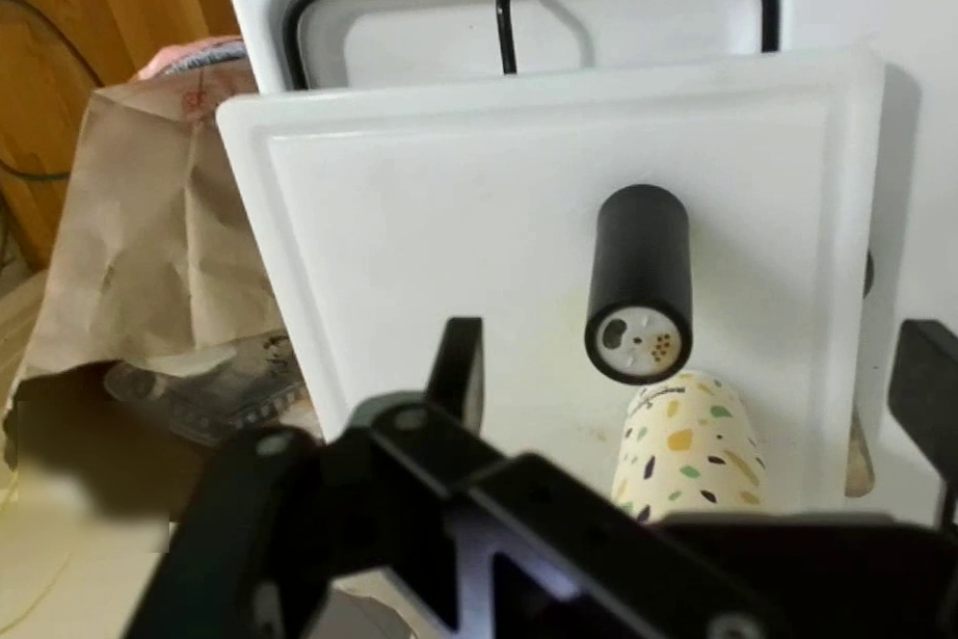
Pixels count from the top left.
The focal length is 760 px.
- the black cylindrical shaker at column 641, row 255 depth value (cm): 28
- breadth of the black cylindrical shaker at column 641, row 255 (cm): 4
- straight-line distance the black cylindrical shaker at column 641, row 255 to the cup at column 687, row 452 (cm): 9
